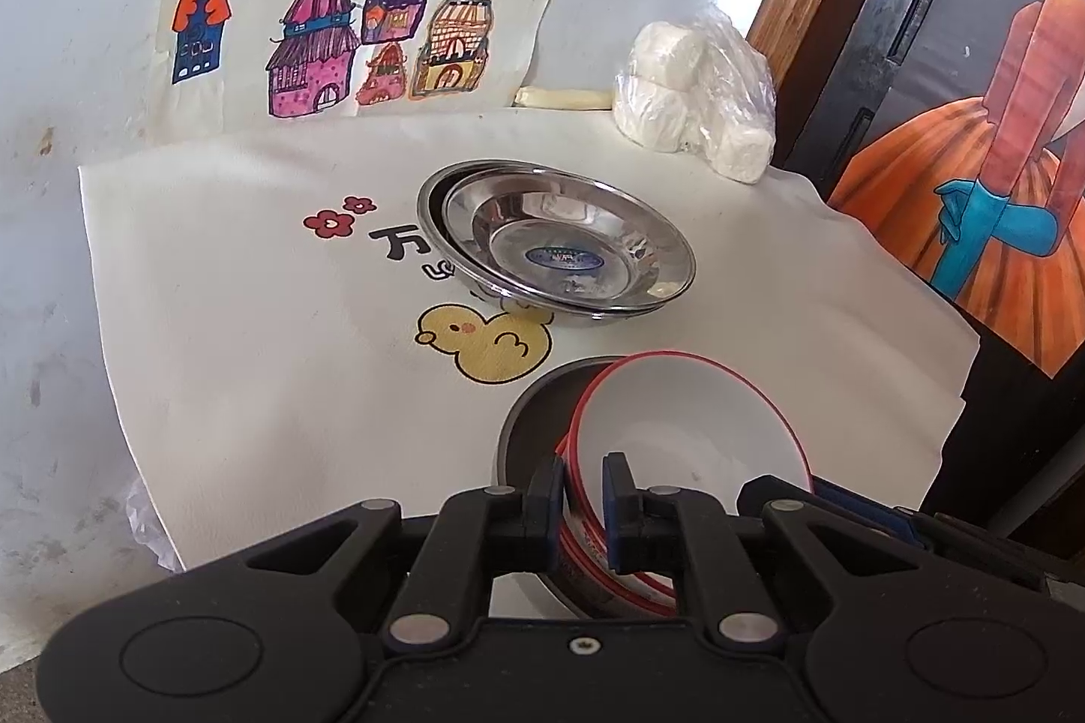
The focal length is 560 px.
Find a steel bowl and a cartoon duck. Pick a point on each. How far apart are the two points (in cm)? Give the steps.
Steel bowl: at (564, 240), depth ≈ 36.9 cm
Cartoon duck: at (502, 348), depth ≈ 28.5 cm
Difference across the image ≈ 7.5 cm
Depth difference = 36.9 - 28.5 = 8.4 cm
Total distance = √(difference across the image² + depth difference²) = √(7.5² + 8.4²) = 11.3 cm
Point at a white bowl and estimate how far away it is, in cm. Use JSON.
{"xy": [689, 423], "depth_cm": 19.4}
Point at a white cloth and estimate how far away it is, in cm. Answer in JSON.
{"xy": [277, 389], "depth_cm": 21.5}
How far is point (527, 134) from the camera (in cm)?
50.8
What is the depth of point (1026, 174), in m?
0.723
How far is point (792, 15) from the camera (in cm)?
65.1
